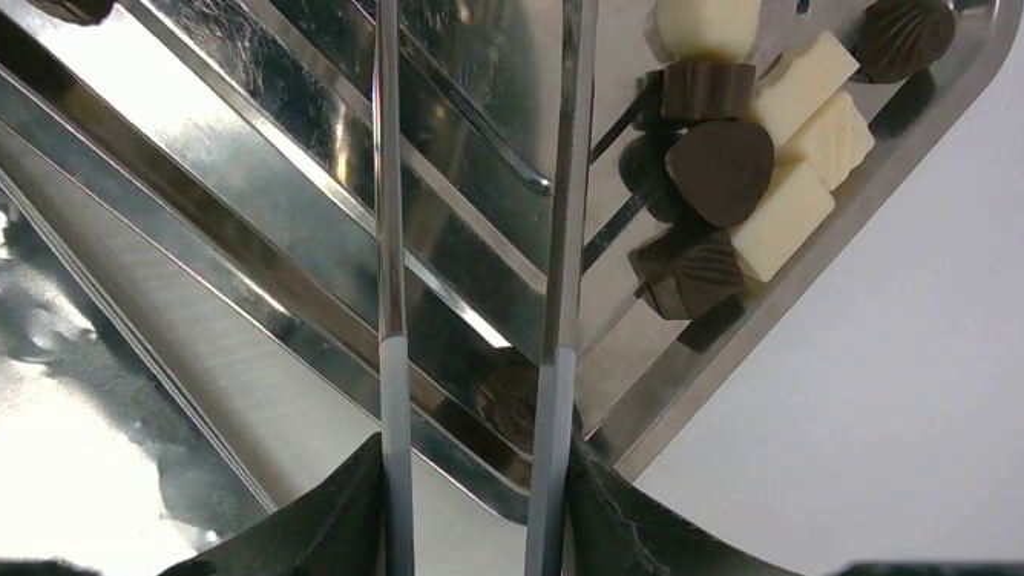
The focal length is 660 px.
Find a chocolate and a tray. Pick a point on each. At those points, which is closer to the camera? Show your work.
Chocolate: pixel (908, 29), depth: about 21.7 cm
Tray: pixel (235, 138), depth: about 17.8 cm
Depths: 17.8 < 21.7
Closer: tray
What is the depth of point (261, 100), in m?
0.178
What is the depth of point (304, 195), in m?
0.187
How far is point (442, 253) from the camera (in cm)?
20.2
